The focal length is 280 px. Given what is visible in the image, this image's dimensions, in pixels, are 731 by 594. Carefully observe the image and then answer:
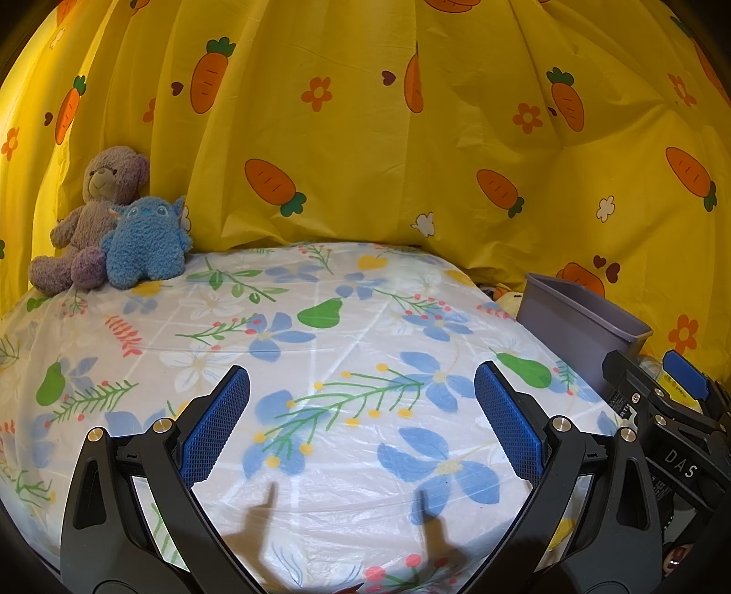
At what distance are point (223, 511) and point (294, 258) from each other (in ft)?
1.551

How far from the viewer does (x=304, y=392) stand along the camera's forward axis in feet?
0.825

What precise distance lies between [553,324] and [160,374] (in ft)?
1.702

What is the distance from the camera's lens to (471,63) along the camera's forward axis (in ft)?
1.496

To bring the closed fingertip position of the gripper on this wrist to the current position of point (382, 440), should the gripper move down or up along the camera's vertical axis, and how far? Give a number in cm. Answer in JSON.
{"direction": "down", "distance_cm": 9.2}

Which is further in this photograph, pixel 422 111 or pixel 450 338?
pixel 422 111

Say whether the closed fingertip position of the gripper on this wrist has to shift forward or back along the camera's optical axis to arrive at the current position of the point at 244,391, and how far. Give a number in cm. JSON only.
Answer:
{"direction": "back", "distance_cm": 2.9}

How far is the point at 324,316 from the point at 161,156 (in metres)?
0.496

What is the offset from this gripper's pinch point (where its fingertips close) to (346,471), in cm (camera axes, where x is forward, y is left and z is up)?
(4.9, 1.2, -10.3)

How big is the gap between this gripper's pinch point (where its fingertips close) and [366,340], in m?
0.213

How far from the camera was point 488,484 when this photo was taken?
168 mm

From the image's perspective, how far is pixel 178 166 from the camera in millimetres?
461

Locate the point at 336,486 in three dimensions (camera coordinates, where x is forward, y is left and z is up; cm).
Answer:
(16.6, 1.9, -14.3)

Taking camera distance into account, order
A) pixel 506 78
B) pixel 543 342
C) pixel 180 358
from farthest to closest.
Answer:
pixel 506 78, pixel 543 342, pixel 180 358

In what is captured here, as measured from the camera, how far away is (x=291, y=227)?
2.009ft

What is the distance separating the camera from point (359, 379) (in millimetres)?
277

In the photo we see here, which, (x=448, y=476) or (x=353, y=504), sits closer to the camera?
(x=353, y=504)

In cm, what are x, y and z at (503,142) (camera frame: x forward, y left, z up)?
(56.4, -35.8, 37.5)

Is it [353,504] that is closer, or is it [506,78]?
[353,504]

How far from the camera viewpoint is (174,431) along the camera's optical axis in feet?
0.200

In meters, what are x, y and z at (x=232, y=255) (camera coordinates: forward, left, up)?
(0.524, 0.264, 0.072)

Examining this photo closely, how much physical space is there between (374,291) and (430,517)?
0.361 metres

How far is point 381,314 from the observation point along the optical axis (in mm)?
404

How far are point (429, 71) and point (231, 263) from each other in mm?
601

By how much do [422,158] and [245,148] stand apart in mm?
366

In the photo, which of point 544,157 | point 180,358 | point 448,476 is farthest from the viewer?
point 544,157

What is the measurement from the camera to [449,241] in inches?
25.11
